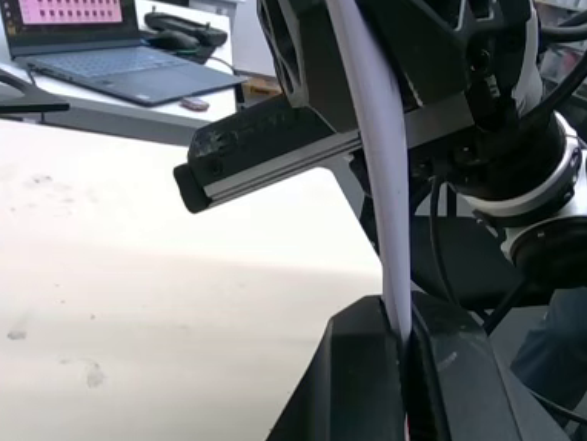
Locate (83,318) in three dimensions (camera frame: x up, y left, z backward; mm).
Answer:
(-59, 125, -367)

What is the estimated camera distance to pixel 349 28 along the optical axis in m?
0.075

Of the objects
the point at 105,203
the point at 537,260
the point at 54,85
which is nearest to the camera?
the point at 537,260

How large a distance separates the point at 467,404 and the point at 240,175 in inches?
4.88

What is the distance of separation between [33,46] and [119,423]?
819mm

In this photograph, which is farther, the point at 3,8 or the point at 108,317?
the point at 3,8

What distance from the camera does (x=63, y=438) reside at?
0.277 m

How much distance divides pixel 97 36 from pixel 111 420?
90.4 centimetres

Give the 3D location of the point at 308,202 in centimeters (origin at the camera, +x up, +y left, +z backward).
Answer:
(1.8, -1.4, -61.8)

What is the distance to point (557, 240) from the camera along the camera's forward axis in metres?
0.310

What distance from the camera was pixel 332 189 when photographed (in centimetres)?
66.6

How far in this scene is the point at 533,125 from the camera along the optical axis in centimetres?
27.4

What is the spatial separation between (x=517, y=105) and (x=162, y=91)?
782 millimetres

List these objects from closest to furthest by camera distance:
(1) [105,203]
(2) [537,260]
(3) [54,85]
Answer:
1. (2) [537,260]
2. (1) [105,203]
3. (3) [54,85]

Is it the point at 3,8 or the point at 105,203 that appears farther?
the point at 3,8

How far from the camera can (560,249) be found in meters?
0.311

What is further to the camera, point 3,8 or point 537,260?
point 3,8

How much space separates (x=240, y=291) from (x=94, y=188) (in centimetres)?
19.8

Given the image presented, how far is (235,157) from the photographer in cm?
17.4

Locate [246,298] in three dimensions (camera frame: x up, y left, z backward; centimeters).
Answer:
(-5.5, 3.3, -42.0)

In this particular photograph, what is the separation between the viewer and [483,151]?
274 mm

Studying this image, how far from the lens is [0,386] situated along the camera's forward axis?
302 mm

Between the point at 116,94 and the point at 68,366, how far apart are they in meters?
0.650
